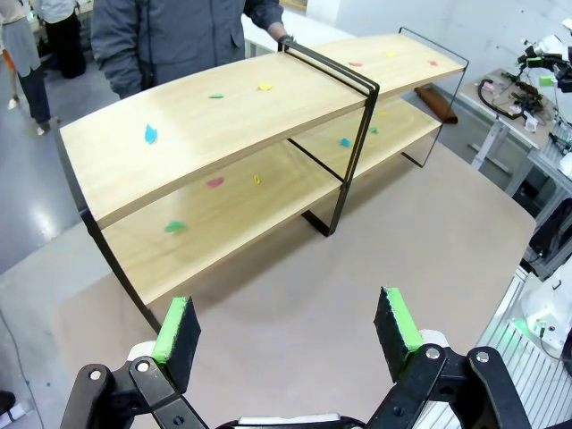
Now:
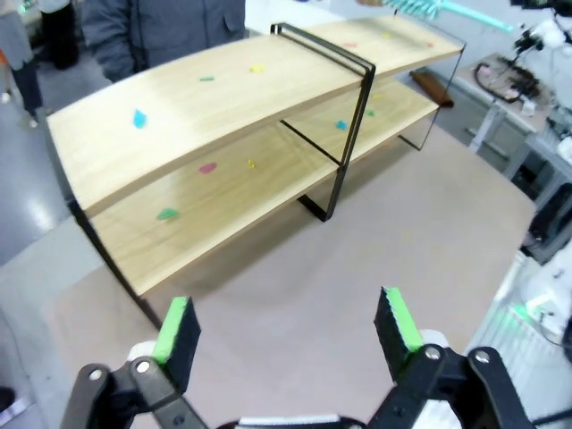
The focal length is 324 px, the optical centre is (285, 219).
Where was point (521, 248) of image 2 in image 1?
[522, 263]
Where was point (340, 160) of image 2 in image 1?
[343, 177]
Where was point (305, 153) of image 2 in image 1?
[309, 169]
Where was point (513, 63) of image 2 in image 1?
[517, 78]
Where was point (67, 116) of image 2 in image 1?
[79, 129]
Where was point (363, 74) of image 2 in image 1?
[367, 94]
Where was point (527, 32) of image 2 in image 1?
[531, 48]
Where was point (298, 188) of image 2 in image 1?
[302, 203]
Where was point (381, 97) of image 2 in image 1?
[385, 115]
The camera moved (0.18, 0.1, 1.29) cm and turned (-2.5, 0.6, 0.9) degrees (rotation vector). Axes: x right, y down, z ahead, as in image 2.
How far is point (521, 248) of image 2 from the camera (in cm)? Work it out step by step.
Same point in image 1: (522, 263)
Lens distortion: too large to triangulate
Depth ≈ 168.7 cm
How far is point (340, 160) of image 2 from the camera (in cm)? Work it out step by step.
Same point in image 1: (343, 177)
Lens distortion: small
Corrected for the turn = (343, 177) rotated by (2.5, -0.6, -0.9) degrees = (339, 162)
Shift in y = 162 − 160 = 2 px, too small to triangulate
Depth ≈ 58.0 cm
